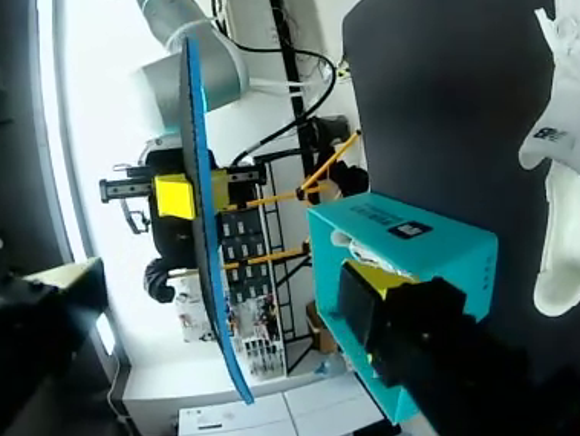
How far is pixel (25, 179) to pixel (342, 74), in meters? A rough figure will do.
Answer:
3.13 m.
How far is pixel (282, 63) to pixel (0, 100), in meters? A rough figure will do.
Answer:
3.06 m.
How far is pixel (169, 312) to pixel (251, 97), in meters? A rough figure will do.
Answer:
2.48 m.
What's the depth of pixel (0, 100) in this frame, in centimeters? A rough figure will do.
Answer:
210 cm.
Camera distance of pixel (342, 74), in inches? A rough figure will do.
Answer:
87 in.
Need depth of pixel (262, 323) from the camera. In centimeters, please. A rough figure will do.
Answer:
326 cm.
